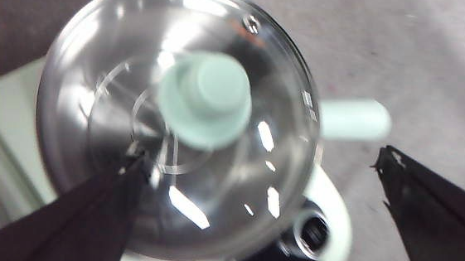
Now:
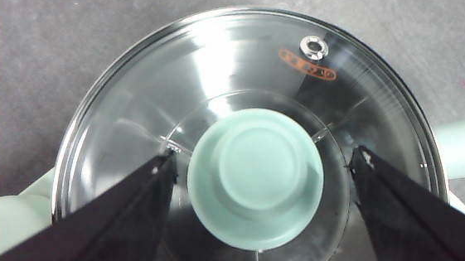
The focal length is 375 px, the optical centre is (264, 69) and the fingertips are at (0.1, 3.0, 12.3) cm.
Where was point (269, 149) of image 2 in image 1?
[229, 74]
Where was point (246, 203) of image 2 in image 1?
[213, 104]
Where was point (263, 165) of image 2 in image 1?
[224, 82]
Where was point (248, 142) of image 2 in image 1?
[217, 66]
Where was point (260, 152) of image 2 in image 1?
[223, 74]
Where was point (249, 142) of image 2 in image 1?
[218, 67]
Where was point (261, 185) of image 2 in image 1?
[222, 93]
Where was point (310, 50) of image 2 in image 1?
[250, 26]
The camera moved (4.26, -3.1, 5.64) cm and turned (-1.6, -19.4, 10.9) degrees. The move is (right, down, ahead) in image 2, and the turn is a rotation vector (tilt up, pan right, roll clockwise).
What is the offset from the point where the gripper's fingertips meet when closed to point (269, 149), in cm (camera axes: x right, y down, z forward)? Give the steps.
In image 1: (229, 74)
Lens distortion: small
Without the rotation = (229, 74) rotated by (1.6, 19.4, -10.9) degrees = (358, 58)
Parallax in y = 58 − 149 = -91 px
Pixels from centre = 58 − 69 = -11 px
Depth = (focal length × move down − pixels from centre × move ahead) / parallax = (375 × (-3.1) − (-11) × 5.64) / (-91) = (-1162.5 − (-62.04)) / (-91) = -1100.46 / (-91) = 12.1 cm
Right of the camera = (x − centre x) × depth / focal length = (269 − 264) × 12.1 / 375 = 0.2 cm
Down from the camera = (y − centre y) × depth / focal length = (149 − 69) × 12.1 / 375 = 2.6 cm
From the fingertips = (right, down, depth) − fingertips = (0.2, 2.6, 12.1) − (0.1, 3.0, 12.3) = (0.1, -0.4, -0.2) cm
Between the fingers? yes
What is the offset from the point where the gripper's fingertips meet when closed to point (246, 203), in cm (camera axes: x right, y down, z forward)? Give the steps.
In image 1: (213, 104)
Lens distortion: small
Without the rotation = (213, 104) rotated by (1.6, 19.4, -10.9) degrees = (347, 91)
Parallax in y = 91 − 203 = -112 px
Pixels from centre = 91 − 69 = 22 px
Depth = (focal length × move down − pixels from centre × move ahead) / parallax = (375 × (-3.1) − 22 × 5.64) / (-112) = (-1162.5 − 124.08) / (-112) = -1286.58 / (-112) = 11.5 cm
Right of the camera = (x − centre x) × depth / focal length = (246 − 264) × 11.5 / 375 = -0.6 cm
Down from the camera = (y − centre y) × depth / focal length = (203 − 69) × 11.5 / 375 = 4.1 cm
From the fingertips = (right, down, depth) − fingertips = (-0.6, 4.1, 11.5) − (0.1, 3.0, 12.3) = (-0.7, 1.1, -0.8) cm
Between the fingers? yes
